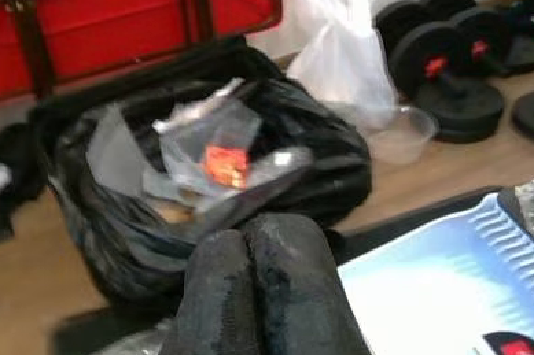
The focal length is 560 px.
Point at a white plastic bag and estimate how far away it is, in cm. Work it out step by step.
Pixel: (342, 66)
Edges: (290, 67), (381, 47)
Apparent size = sqrt((381 - 290)^2 + (67 - 47)^2) = 93 px
True size: about 21.6 cm
Distance from the camera = focal length * true size / apparent size = 560 * 21.6 / 93 = 130.1 cm
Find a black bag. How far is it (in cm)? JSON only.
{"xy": [135, 251], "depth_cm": 75.3}
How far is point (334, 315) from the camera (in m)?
0.07
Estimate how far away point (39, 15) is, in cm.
118.4
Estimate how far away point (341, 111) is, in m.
1.31
